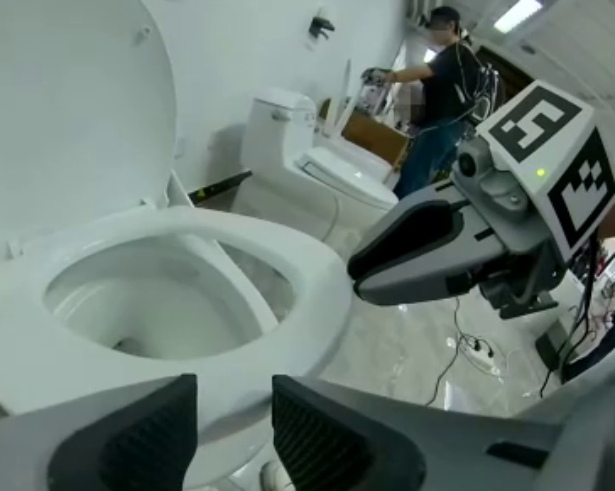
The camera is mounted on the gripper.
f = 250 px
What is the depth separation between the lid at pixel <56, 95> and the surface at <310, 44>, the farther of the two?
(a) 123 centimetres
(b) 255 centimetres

a

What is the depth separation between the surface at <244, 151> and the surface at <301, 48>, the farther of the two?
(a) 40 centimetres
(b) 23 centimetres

b

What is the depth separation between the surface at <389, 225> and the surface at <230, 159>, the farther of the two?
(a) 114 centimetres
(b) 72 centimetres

a

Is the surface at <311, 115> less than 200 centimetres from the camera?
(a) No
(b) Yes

b

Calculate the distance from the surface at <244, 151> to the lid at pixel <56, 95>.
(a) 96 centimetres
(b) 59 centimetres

a

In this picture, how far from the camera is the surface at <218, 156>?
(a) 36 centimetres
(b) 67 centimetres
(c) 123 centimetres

c

